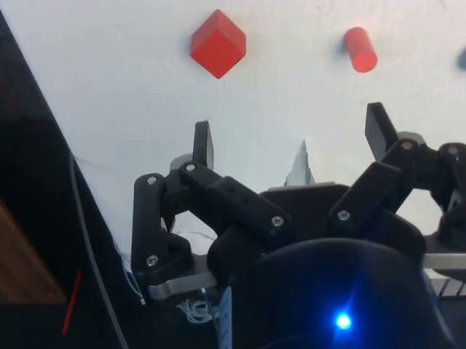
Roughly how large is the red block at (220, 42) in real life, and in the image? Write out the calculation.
True span ≈ 6.6 cm
Endpoints: (200, 64), (236, 26)
Span in the image = sqrt((236 - 200)^2 + (64 - 26)^2) = 52 px
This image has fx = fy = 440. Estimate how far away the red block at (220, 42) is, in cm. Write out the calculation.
Depth = focal length * true span / span in the image = 440 * 6.6 / 52 = 55.8 cm
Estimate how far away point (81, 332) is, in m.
1.146
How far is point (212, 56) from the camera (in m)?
0.531
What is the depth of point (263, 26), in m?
0.558
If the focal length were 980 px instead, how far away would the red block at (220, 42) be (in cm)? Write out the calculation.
Depth = focal length * true span / span in the image = 980 * 6.6 / 52 = 124.4 cm
